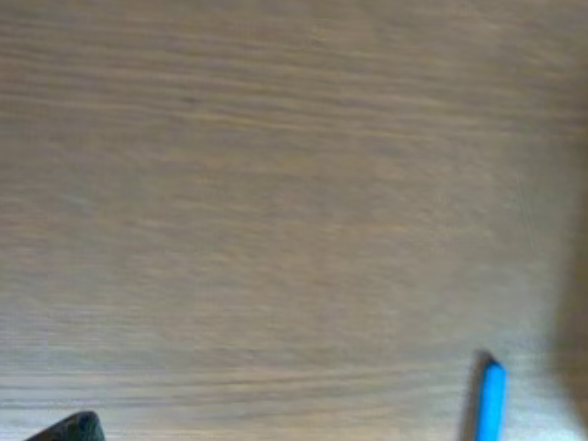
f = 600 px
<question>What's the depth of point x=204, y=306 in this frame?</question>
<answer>Roughly 0.351m</answer>
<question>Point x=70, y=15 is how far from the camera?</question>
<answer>Roughly 0.337m</answer>
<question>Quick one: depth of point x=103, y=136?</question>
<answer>Roughly 0.343m</answer>
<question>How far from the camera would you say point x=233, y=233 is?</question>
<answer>Roughly 0.346m</answer>
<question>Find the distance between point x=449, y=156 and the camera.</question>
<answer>Roughly 0.335m</answer>
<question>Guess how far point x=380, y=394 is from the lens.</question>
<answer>Roughly 0.353m</answer>
